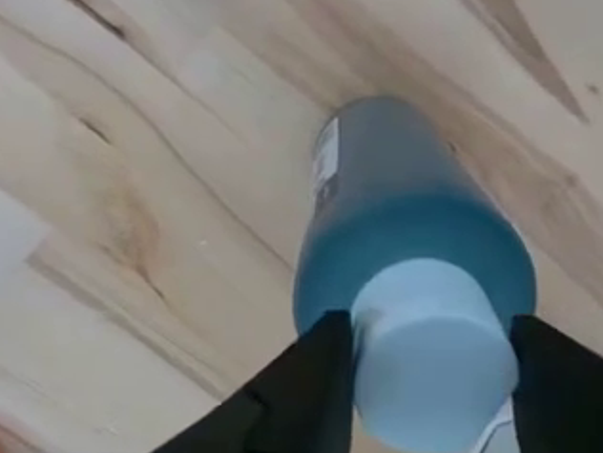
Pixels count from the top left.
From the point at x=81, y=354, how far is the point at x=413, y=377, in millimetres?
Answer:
226 millimetres
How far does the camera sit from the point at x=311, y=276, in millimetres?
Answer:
126 millimetres
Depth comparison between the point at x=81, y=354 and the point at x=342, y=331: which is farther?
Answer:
The point at x=81, y=354
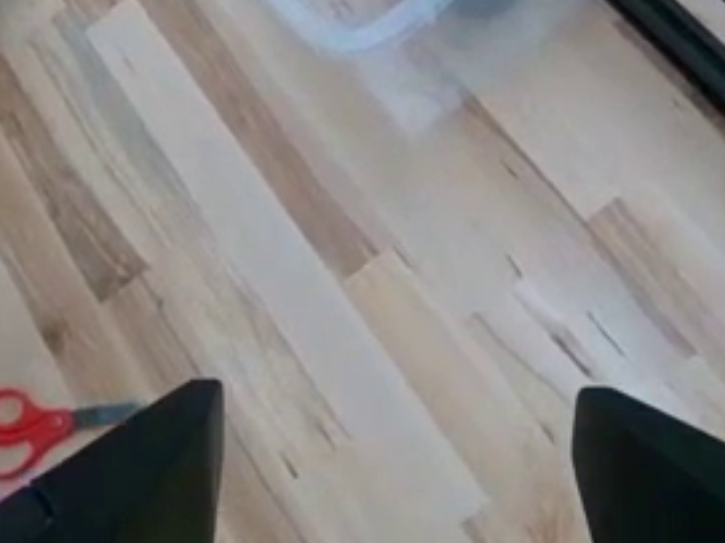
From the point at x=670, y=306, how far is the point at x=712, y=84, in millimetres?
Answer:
124 millimetres
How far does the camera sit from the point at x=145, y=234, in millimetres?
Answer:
551 millimetres
